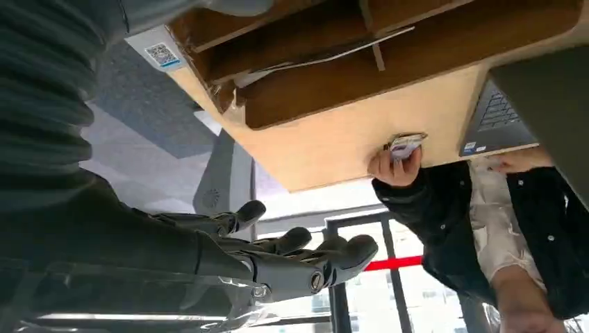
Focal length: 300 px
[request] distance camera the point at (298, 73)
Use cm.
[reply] 20.7 centimeters
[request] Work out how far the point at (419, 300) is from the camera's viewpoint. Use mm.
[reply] 2916 millimeters
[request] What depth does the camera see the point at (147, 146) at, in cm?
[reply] 185.6 centimeters
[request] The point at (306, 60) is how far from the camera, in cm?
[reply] 17.3 centimeters
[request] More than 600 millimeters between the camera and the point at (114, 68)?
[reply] yes
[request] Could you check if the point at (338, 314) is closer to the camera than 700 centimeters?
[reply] yes
